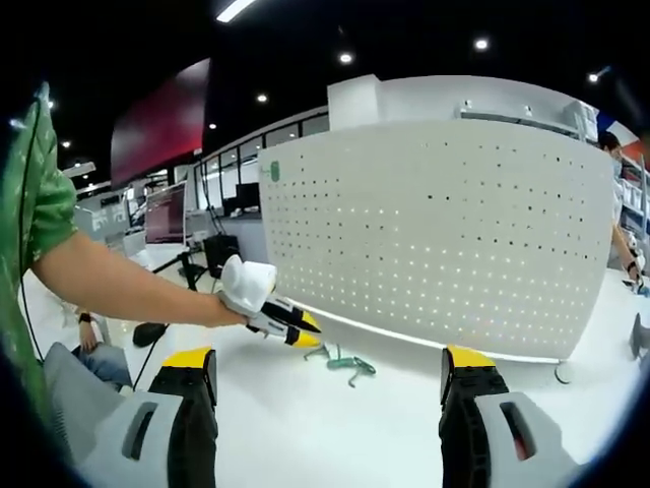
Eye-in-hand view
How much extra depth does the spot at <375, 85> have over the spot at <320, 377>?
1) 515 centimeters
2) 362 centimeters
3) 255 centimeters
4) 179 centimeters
4
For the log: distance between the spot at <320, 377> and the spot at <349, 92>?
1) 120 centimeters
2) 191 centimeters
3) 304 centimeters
3
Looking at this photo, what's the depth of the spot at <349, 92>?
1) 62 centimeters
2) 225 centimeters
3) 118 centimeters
2
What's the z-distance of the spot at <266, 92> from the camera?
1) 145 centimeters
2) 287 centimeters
2
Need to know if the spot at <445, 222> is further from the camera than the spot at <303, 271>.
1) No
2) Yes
1
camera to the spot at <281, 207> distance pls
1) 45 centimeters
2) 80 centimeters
1
